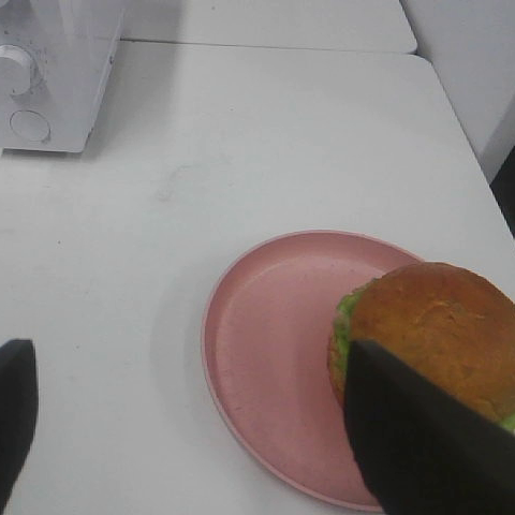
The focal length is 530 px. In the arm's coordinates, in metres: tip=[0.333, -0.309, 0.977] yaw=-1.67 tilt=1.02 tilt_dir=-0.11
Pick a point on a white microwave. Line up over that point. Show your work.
White microwave: pixel (44, 64)
Going straight down, the gripper lands: below the image
Offset right in the image ≈ -0.115 m
Offset up in the image ≈ 0.342 m
Image right, in the arm's axes = (cos(yaw), sin(yaw)) = (cos(-1.67), sin(-1.67)) = (-0.099, -0.995)
Image up, in the arm's axes = (-sin(yaw), cos(yaw)) = (0.995, -0.099)
Move = offset right × image right + offset up × image up = -0.115 × (-0.099, -0.995) + 0.342 × (0.995, -0.099) = (0.352, 0.081) m
New position = tip + move = (0.333, -0.309) + (0.352, 0.081) = (0.685, -0.228) m
Length of the move = √(0.352² + 0.081²) = 0.361 m
Lined up already (within 0.02 m)? 0.361 ≥ 0.02, so no
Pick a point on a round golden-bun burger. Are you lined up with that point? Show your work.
Round golden-bun burger: pixel (439, 341)
Going straight down, the gripper lands: below the image
Offset right in the image ≈ 0.130 m
Offset up in the image ≈ 0.074 m
Image right, in the arm's axes = (cos(yaw), sin(yaw)) = (cos(-1.67), sin(-1.67)) = (-0.099, -0.995)
Image up, in the arm's axes = (-sin(yaw), cos(yaw)) = (0.995, -0.099)
Move = offset right × image right + offset up × image up = 0.130 × (-0.099, -0.995) + 0.074 × (0.995, -0.099) = (0.061, -0.137) m
New position = tip + move = (0.333, -0.309) + (0.061, -0.137) = (0.394, -0.446) m
Length of the move = √(0.061² + (-0.137)²) = 0.150 m
Lined up (within 0.02 m)? 0.150 ≥ 0.02, so no
